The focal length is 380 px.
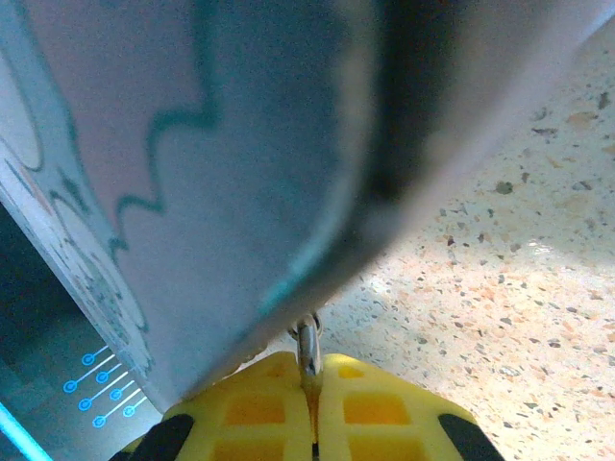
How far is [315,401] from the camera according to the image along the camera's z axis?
67 millimetres

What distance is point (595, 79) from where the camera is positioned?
0.07 m

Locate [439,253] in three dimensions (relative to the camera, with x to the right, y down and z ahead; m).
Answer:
(0.038, 0.005, 0.110)

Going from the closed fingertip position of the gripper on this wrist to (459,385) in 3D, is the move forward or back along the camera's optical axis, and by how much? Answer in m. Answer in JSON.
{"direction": "forward", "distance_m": 0.043}

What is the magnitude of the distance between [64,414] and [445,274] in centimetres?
66.3

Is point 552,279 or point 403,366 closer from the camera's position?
point 552,279

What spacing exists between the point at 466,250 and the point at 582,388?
0.159ft

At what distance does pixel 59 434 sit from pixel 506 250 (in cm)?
69.4

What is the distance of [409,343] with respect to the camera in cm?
14.3

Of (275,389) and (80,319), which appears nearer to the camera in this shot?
(275,389)

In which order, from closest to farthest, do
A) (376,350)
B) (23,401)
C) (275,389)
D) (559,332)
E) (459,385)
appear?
(275,389) → (559,332) → (459,385) → (376,350) → (23,401)

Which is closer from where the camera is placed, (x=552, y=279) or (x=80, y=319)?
(x=552, y=279)

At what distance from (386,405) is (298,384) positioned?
0.02 metres

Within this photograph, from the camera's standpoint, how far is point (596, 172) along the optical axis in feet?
0.24

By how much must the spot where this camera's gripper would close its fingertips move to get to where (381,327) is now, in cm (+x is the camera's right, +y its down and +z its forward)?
(2.7, 0.3, 5.8)

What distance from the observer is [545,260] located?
0.09 metres

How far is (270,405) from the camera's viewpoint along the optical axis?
7.0cm

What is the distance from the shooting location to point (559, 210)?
3.19 inches

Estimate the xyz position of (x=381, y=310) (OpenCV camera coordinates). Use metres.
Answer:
(0.028, 0.029, 0.144)

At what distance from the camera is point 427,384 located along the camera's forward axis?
149 millimetres

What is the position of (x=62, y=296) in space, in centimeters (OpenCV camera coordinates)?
(-37.9, 9.5, 57.4)

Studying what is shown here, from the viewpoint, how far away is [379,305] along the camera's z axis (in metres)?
0.14

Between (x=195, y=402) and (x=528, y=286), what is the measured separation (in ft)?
0.27

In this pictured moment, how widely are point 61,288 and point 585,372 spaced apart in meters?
0.66

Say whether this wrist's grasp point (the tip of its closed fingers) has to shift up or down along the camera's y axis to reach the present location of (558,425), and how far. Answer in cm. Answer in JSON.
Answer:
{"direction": "down", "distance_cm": 2.4}

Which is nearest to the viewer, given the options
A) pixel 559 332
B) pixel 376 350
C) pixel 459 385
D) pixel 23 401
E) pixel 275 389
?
pixel 275 389

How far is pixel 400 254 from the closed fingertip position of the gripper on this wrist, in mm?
49
